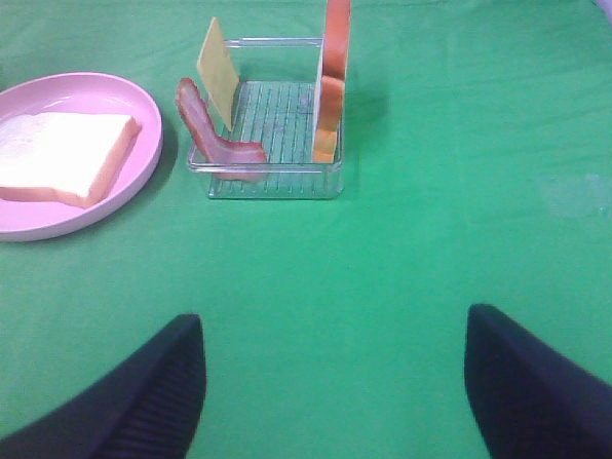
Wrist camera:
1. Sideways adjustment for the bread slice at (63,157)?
left: 23cm
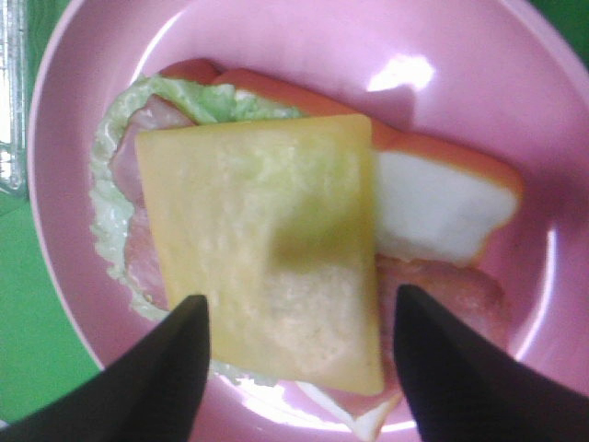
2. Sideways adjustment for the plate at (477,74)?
right: 5cm
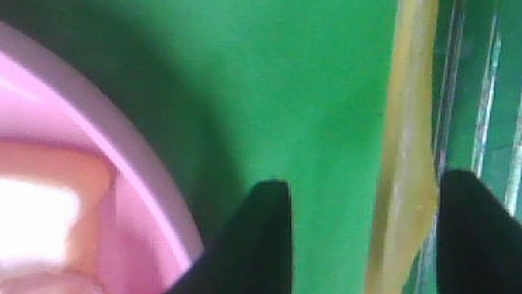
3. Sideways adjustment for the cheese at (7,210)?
left: 9cm
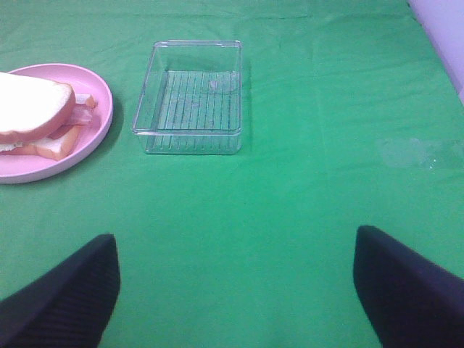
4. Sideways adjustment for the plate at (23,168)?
left: 25cm
